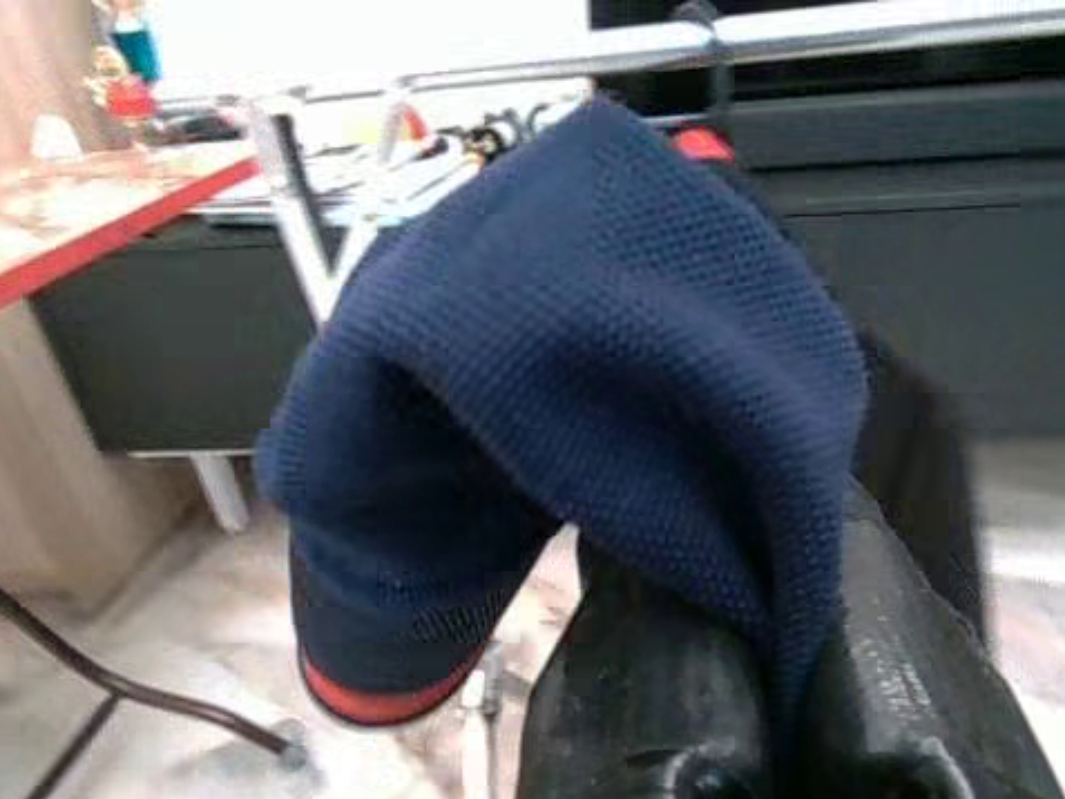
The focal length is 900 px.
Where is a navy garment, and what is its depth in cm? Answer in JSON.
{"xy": [595, 347], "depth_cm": 6.0}
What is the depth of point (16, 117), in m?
1.276
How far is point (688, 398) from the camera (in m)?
0.060
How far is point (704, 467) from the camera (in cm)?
6.2
